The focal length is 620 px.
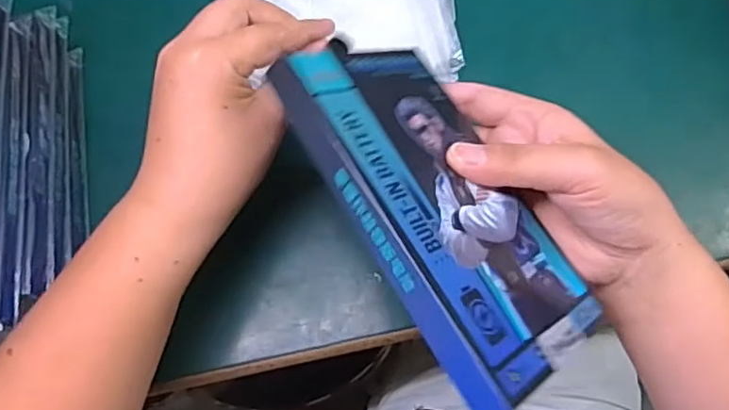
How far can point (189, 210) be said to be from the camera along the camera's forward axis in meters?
0.286

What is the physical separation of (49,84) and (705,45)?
41.0cm

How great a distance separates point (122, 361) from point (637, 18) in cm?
36.6

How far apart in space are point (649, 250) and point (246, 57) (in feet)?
0.685

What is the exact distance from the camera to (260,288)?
37.7 centimetres

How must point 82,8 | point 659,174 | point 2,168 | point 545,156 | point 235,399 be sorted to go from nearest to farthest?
point 545,156 < point 2,168 < point 659,174 < point 82,8 < point 235,399

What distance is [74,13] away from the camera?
0.432 m

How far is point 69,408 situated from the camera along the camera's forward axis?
0.898 feet

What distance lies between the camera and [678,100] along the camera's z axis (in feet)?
1.270

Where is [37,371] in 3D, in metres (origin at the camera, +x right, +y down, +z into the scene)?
(-0.136, 0.069, 0.272)

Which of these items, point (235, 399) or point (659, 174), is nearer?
point (659, 174)

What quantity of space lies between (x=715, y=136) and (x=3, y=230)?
0.406m

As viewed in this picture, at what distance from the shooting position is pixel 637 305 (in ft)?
0.986

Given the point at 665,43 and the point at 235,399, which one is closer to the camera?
the point at 665,43

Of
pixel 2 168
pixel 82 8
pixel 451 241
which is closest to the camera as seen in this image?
pixel 451 241

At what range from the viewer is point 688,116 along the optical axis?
15.08 inches

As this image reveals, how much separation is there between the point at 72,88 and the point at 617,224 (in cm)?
32.4

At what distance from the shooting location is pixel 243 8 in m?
0.316

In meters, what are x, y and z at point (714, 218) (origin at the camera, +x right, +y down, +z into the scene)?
(0.210, 0.008, 0.367)

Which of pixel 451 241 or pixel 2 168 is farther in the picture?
pixel 2 168

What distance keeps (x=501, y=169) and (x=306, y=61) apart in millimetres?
99

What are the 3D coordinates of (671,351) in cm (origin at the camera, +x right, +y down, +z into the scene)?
(14.5, 6.9, 29.3)

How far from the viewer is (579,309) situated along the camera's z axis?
0.275 metres
